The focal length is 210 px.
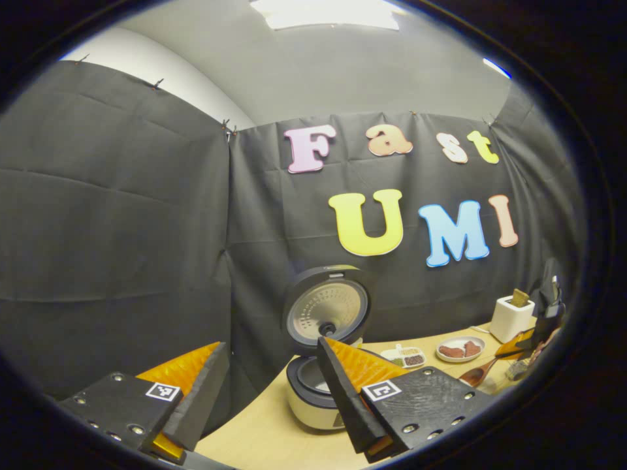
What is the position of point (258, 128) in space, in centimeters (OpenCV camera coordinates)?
(-33.7, -83.4, 121.9)

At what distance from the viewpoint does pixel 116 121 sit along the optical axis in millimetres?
411

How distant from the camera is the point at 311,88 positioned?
7.207ft

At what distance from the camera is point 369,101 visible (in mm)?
2343

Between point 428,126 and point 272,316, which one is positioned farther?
point 428,126

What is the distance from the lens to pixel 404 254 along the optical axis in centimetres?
91.1

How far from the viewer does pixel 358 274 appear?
480 millimetres

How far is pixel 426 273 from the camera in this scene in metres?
0.872

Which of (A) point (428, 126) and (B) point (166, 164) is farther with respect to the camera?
(A) point (428, 126)

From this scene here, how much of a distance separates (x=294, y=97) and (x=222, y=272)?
2.874m

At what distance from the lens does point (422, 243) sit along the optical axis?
90.5cm

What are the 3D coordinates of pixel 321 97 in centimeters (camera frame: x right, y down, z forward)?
(23.5, -220.9, 238.1)

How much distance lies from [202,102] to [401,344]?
2.910m

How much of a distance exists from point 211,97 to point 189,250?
2418 millimetres

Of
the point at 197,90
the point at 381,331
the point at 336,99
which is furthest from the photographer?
the point at 336,99

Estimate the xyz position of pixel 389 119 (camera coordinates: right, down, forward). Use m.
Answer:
(0.537, -0.832, 1.104)

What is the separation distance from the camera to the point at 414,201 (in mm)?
951

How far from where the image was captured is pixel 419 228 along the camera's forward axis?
0.921 meters

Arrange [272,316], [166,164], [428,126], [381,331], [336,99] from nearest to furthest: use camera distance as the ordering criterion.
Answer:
[166,164] → [381,331] → [272,316] → [428,126] → [336,99]

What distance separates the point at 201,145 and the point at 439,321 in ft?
5.328

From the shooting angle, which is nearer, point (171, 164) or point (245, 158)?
point (171, 164)

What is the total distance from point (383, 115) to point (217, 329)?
1726 millimetres

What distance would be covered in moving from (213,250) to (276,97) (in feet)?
9.123
